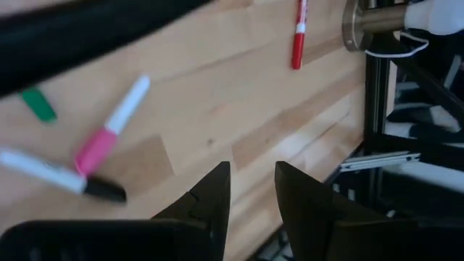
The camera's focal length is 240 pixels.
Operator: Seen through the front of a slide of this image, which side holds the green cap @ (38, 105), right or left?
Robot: Left.
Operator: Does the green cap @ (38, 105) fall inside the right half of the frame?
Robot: No.
